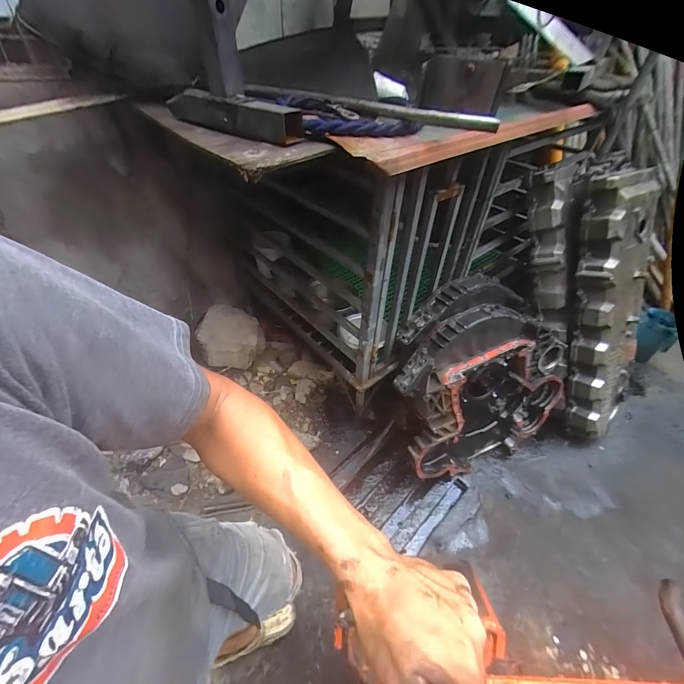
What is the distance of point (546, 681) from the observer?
1.736 feet

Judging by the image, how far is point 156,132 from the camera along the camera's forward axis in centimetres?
115.8

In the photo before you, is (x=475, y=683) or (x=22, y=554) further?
(x=475, y=683)

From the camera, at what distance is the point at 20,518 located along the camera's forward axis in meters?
0.149

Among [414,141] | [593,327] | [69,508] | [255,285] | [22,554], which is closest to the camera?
[22,554]

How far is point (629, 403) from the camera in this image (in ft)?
5.156

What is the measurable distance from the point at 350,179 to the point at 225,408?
27.68 inches

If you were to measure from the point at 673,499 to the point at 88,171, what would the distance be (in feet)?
8.186

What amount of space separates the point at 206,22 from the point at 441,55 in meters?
0.523

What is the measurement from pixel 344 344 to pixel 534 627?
1071 millimetres

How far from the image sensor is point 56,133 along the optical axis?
101.6cm

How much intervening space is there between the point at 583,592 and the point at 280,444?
4.348 ft

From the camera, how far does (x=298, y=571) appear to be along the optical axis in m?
0.656

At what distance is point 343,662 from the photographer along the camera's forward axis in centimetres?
89.6

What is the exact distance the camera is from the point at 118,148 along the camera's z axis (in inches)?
46.31

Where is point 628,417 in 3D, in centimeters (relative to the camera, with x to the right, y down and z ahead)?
(134.0, 35.2, 150.5)

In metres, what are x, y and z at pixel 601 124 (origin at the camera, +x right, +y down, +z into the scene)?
(1.123, -0.940, 1.391)

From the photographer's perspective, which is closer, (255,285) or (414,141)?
(414,141)

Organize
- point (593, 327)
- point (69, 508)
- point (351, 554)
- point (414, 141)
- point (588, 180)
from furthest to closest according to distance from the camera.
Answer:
point (593, 327), point (588, 180), point (414, 141), point (351, 554), point (69, 508)

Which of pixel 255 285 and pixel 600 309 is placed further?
pixel 255 285

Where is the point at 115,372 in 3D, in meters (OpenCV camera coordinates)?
(-0.146, 0.019, 0.207)

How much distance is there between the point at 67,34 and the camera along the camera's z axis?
773mm

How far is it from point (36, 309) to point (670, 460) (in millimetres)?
2016
